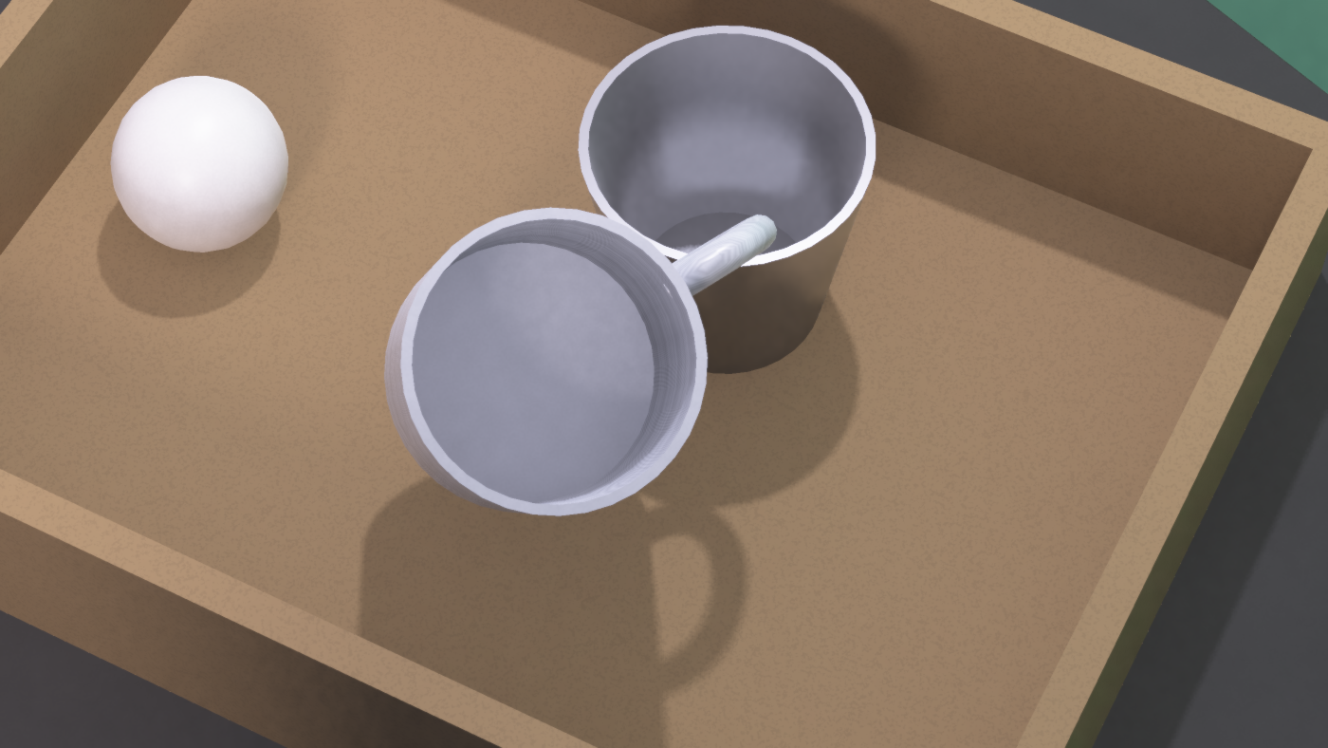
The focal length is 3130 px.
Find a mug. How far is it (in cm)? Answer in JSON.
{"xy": [555, 359], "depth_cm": 93.2}
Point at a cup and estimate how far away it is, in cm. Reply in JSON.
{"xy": [729, 161], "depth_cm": 101.1}
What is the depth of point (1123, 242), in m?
1.026
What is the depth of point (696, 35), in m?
0.969
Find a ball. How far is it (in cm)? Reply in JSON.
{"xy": [199, 163], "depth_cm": 98.3}
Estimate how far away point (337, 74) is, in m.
1.065
